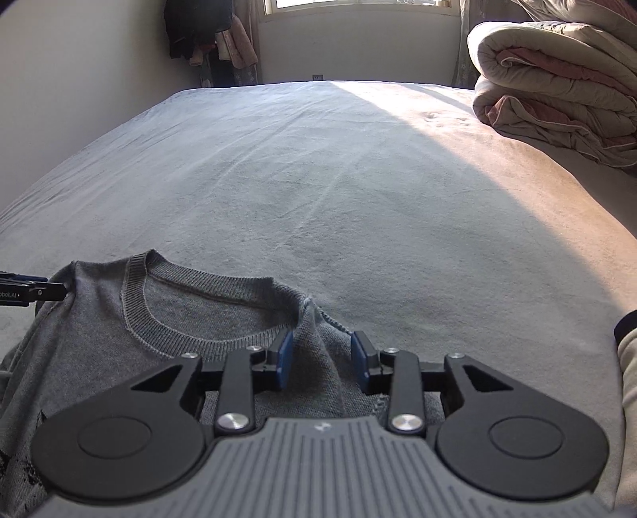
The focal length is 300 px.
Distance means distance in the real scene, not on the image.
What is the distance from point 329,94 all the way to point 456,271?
30.84 inches

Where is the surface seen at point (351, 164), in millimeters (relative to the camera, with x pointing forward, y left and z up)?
(400, -45, 140)

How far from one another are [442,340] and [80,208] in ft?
2.017

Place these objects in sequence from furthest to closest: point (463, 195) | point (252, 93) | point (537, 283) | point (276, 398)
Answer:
point (252, 93), point (463, 195), point (537, 283), point (276, 398)

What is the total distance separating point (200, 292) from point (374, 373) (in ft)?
0.622

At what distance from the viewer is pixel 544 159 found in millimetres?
395

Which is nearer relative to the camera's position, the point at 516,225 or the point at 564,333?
the point at 564,333

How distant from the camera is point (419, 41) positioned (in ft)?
4.961

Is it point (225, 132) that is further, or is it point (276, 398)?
point (225, 132)

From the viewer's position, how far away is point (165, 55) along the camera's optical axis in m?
1.605

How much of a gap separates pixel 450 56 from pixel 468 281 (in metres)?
2.061

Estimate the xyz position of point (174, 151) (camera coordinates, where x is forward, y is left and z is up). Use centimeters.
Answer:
(55.8, 31.8, 24.5)

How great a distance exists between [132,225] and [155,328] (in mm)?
211

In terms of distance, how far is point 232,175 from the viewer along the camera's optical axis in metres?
0.410

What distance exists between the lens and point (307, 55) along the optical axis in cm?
181.8

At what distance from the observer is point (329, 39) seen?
5.555 feet

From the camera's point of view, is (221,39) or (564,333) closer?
(564,333)

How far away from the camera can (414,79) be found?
171.7 centimetres

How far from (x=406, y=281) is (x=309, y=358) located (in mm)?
111

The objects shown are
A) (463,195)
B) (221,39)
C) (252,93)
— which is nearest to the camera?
(463,195)

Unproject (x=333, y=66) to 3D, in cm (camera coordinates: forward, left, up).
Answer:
(183.2, -10.0, 145.2)

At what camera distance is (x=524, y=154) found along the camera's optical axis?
1.350 ft

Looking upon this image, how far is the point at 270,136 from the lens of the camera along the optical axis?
527 mm
